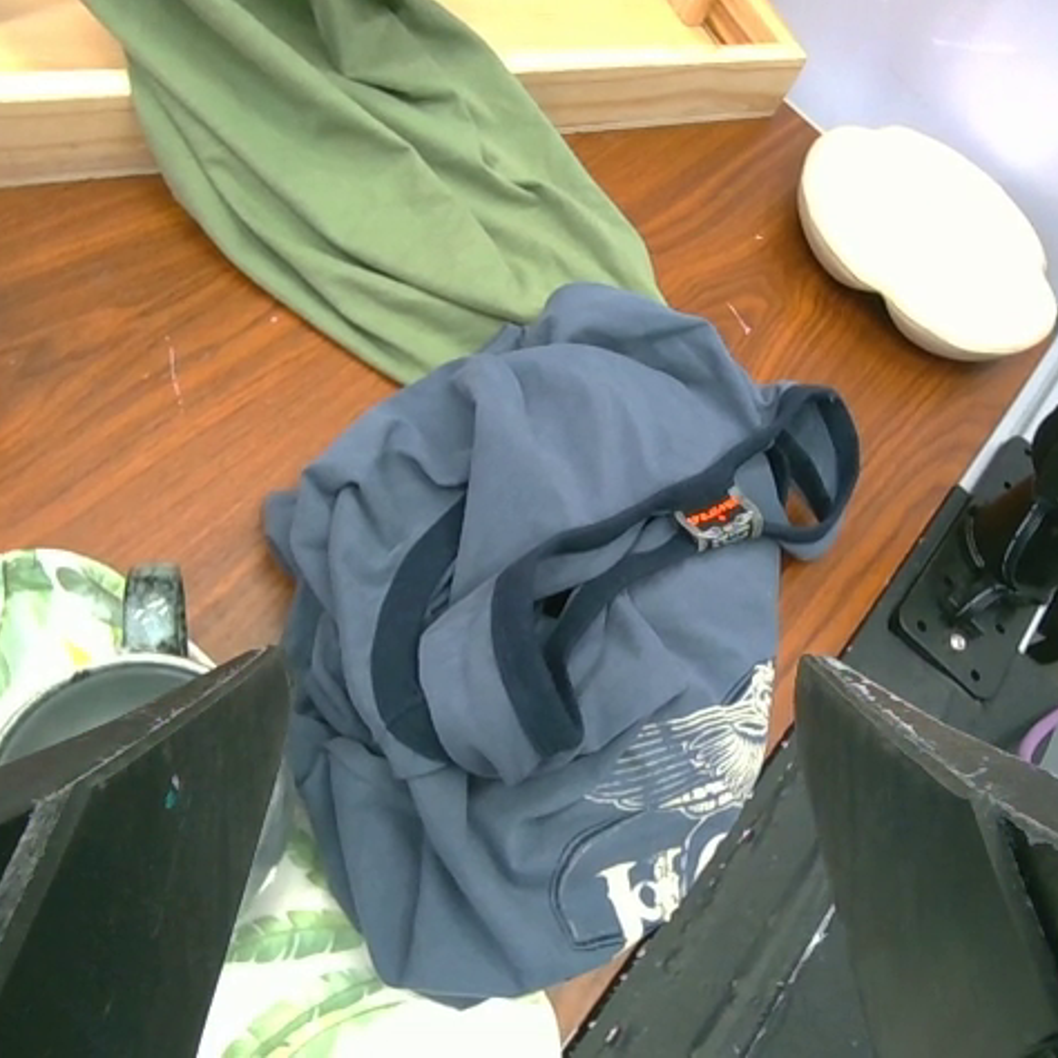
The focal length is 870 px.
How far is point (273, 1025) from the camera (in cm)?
31.2
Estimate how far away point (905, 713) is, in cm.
11.2
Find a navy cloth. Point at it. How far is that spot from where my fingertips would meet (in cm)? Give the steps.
Where the fingertips would meet: at (539, 673), depth ~ 14.8 cm
Navy cloth: at (532, 554), depth ~ 32.5 cm
Forward = object depth - fingertip depth = 32.5 - 14.8 = 17.7 cm
Right of the fingertips ~ -1.3 cm
Down from the fingertips ~ -1.5 cm
Total distance = sqrt(forward**2 + right**2 + down**2) = sqrt(17.7**2 + (-1.3)**2 + (-1.5)**2) = 17.8 cm
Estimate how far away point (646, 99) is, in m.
0.59
